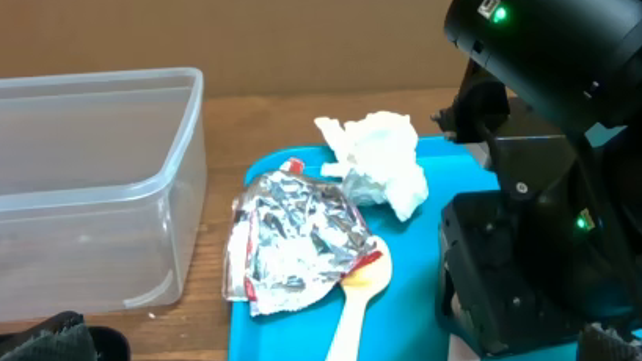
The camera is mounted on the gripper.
[request] Which is at less depth: point (69, 156) or point (25, 27)?
[reply] Point (69, 156).
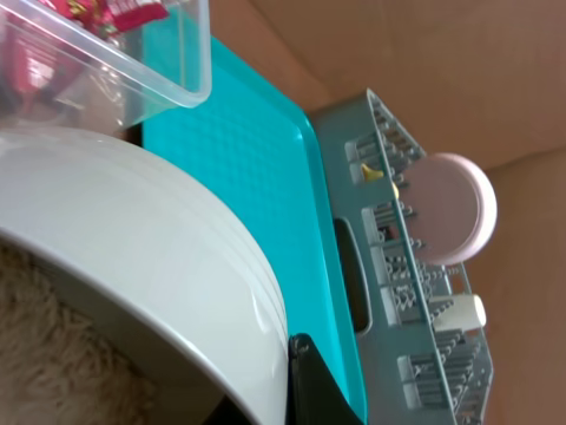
[request] Which is at less depth: point (331, 209) or point (557, 401)?
[reply] Point (331, 209).
